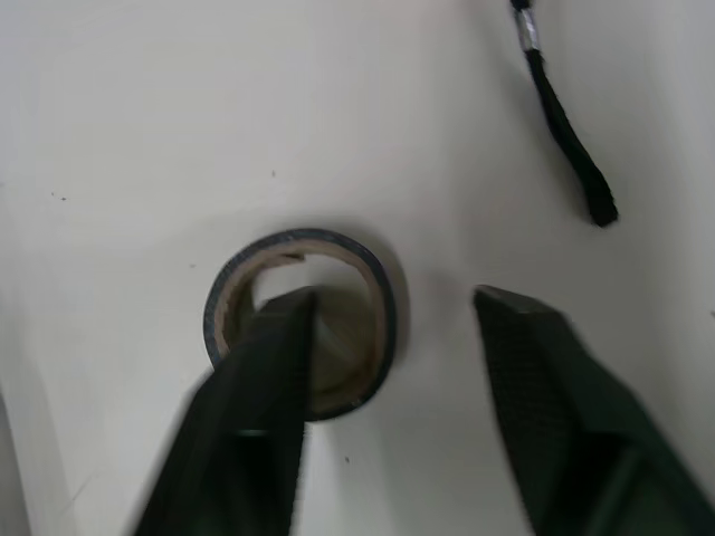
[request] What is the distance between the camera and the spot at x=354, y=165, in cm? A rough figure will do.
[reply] 11
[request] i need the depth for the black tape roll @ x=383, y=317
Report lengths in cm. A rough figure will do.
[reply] 10
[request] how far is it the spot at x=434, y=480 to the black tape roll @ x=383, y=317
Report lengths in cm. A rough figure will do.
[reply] 4
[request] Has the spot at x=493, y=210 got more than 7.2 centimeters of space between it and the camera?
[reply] Yes
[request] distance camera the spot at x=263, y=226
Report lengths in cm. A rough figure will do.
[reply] 11
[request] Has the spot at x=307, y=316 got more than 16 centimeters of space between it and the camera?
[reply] No
